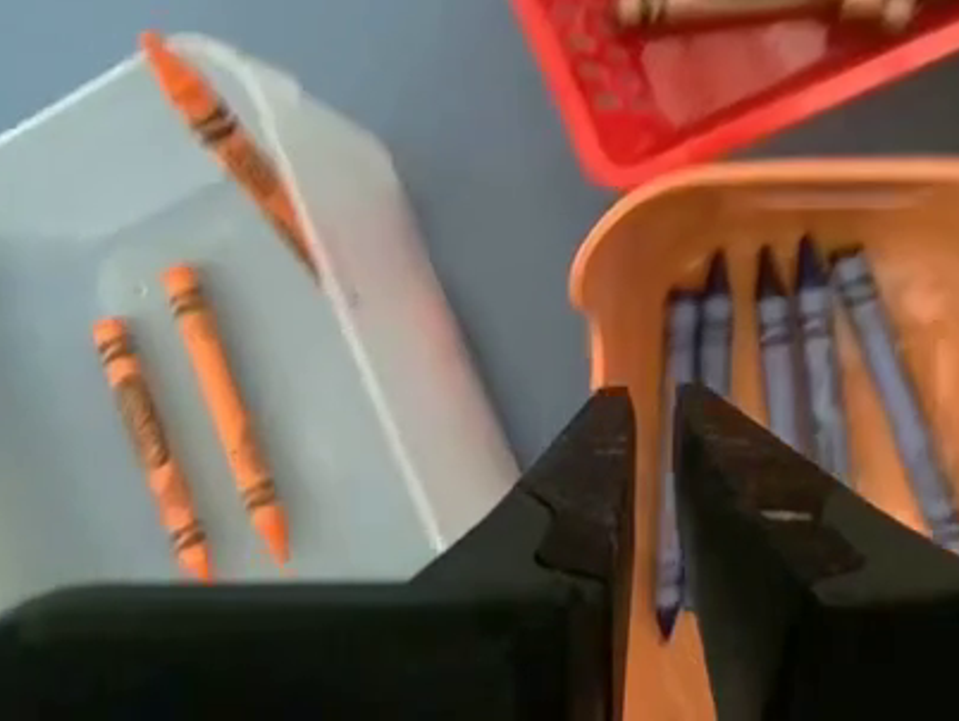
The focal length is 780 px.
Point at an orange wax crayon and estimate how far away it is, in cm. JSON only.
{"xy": [184, 287], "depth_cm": 22.6}
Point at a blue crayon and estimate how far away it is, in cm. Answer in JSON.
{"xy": [857, 292], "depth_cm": 18.6}
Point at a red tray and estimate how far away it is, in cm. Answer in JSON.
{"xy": [671, 99], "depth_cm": 19.7}
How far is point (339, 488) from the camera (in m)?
0.231
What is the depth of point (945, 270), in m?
0.186
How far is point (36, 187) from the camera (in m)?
0.191
